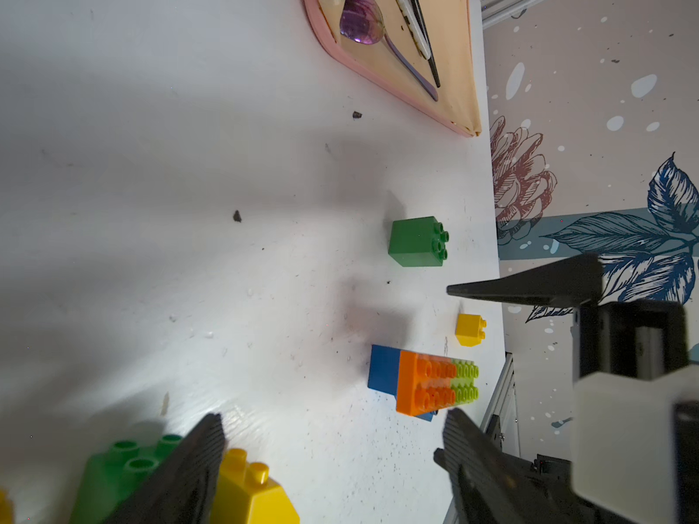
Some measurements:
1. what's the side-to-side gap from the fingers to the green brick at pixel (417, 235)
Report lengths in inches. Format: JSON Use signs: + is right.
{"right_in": 3.0}
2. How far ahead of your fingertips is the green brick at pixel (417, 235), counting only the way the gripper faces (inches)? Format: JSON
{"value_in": 6.7}
